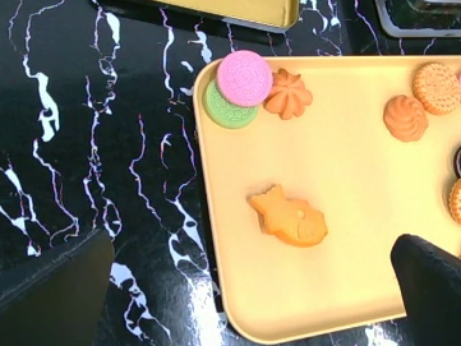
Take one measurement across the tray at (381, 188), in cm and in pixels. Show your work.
Physical span ≈ 22.2 cm
Opposite edges: (341, 57), (396, 317)
Span in the image = sqrt((396 - 341)^2 + (317 - 57)^2) = 266 px
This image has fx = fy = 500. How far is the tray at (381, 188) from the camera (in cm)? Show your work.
Distance from the camera = focal length * physical span / span in the image = 500 * 22.2 / 266 = 41.7 cm
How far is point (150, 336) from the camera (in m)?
0.34
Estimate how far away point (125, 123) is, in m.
0.37
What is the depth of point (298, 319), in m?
0.37
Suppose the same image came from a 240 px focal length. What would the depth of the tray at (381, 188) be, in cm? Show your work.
Distance from the camera = focal length * physical span / span in the image = 240 * 22.2 / 266 = 20.0 cm
